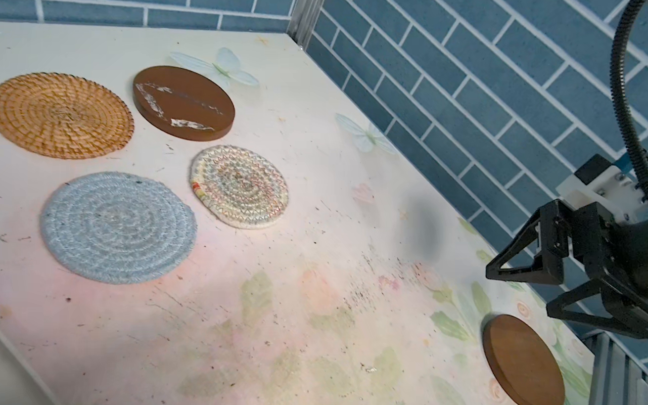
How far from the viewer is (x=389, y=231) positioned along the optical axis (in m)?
0.430

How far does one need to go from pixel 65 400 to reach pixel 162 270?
0.324 ft

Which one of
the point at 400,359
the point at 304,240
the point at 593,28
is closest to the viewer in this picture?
the point at 400,359

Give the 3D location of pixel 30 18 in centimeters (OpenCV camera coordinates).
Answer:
(-34.1, -19.8, 41.1)

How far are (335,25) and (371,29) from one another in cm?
8.3

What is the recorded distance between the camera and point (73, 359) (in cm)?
19.9

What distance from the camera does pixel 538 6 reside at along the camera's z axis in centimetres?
48.3

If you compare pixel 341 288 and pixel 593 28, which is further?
pixel 593 28

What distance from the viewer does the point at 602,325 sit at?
12.47 inches

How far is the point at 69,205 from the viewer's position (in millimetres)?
258

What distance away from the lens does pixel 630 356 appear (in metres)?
0.496

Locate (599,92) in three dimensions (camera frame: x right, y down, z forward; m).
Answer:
(0.352, -0.127, 0.459)

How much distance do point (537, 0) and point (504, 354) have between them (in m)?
0.427

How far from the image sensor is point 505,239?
1.880ft

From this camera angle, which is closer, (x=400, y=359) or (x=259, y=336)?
(x=259, y=336)

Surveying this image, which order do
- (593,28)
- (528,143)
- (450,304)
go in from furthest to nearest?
(528,143), (593,28), (450,304)

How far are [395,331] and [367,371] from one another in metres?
0.059

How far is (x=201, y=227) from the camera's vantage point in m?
0.308

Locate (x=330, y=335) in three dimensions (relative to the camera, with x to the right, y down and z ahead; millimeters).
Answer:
(6, 115, 294)

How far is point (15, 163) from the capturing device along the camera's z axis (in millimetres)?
269

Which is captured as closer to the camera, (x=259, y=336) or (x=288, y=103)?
(x=259, y=336)

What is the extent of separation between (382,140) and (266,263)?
337mm

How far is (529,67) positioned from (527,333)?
1.118 ft
